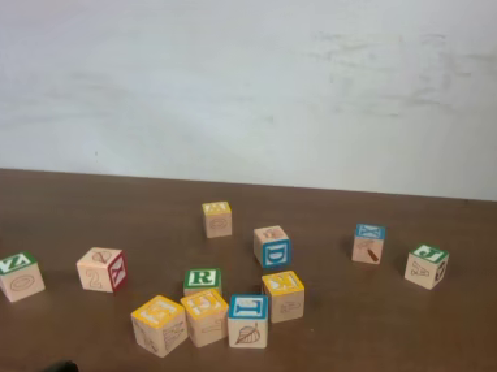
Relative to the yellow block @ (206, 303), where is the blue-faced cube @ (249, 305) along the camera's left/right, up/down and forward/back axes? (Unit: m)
0.035m to the right, 0.001m down, 0.000m forward.

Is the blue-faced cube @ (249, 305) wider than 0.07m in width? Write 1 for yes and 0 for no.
0

